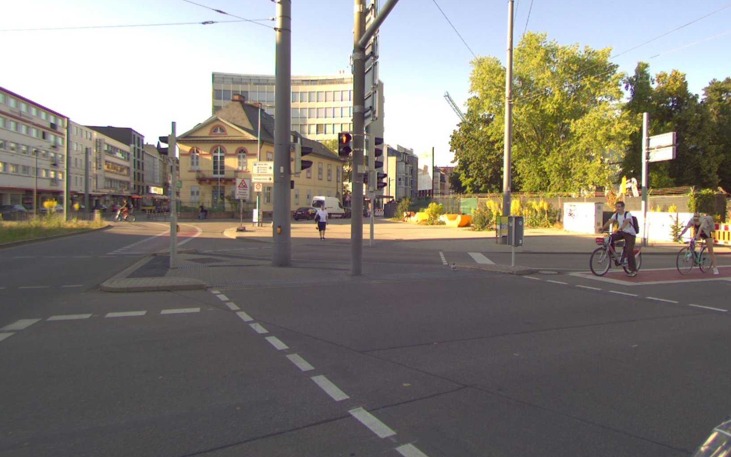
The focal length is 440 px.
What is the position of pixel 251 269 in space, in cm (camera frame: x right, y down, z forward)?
(-270, 93, 1057)

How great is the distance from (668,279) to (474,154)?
162 feet

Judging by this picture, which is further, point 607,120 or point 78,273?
point 607,120

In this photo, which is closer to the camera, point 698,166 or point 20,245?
point 20,245

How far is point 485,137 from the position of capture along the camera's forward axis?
6214 cm

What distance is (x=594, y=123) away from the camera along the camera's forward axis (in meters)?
42.9

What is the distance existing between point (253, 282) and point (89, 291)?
2.77m

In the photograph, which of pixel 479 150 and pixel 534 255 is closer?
pixel 534 255

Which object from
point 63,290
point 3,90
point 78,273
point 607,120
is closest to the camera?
point 63,290

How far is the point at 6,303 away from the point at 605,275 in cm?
1135

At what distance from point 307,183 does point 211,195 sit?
15.5 metres

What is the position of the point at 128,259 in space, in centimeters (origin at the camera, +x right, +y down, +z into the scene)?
(-656, 83, 1240)

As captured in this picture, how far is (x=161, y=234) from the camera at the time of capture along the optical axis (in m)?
22.7

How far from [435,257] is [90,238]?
14733mm

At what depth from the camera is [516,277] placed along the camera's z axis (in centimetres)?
965

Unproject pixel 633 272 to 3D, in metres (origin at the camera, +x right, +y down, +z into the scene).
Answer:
(6.41, 1.01, 10.51)

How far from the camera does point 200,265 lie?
11206mm

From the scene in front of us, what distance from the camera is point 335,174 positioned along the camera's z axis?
240 feet

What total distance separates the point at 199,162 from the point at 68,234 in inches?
1318

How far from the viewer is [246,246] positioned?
686 inches

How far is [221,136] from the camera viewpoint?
51572 millimetres

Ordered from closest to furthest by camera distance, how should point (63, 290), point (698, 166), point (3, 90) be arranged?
point (63, 290) → point (698, 166) → point (3, 90)

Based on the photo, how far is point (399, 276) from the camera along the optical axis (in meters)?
9.67
